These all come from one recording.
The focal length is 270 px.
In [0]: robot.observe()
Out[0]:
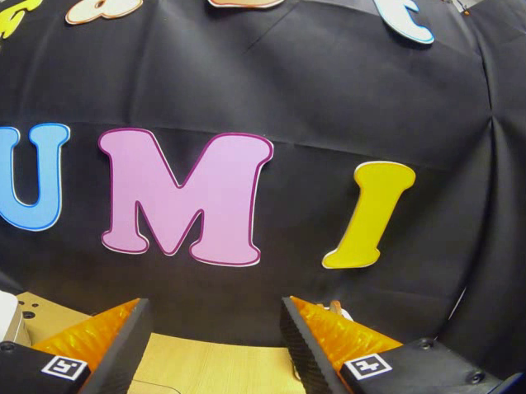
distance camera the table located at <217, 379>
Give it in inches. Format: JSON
{"answer_in": 19.1}
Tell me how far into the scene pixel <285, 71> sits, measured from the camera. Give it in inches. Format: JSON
{"answer_in": 19.5}
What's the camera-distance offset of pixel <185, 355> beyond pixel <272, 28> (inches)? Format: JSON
{"answer_in": 3.3}
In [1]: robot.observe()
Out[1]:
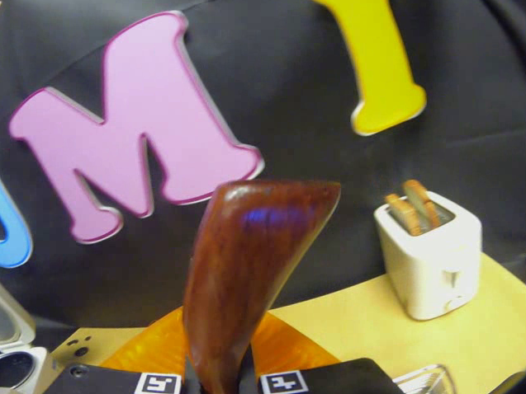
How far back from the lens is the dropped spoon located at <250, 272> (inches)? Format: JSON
{"answer_in": 2.5}
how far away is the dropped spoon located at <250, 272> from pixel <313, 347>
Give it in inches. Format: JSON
{"answer_in": 2.3}
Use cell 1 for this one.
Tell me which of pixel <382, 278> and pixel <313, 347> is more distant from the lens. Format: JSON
{"answer": "pixel <382, 278>"}
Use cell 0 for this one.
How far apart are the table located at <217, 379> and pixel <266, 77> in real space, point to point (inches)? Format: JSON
{"answer_in": 30.7}
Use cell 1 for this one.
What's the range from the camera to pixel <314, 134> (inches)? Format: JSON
{"answer_in": 14.4}
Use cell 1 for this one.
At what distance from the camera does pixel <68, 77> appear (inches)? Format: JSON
{"answer_in": 10.8}
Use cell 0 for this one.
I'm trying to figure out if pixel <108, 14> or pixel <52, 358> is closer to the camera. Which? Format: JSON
{"answer": "pixel <52, 358>"}
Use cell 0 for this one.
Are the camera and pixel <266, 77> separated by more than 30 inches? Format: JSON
{"answer": false}
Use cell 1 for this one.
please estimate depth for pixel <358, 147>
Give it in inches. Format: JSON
{"answer_in": 15.3}
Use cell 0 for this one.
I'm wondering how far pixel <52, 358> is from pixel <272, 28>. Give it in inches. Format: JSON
{"answer_in": 26.1}
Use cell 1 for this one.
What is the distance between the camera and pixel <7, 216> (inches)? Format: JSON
{"answer_in": 13.8}
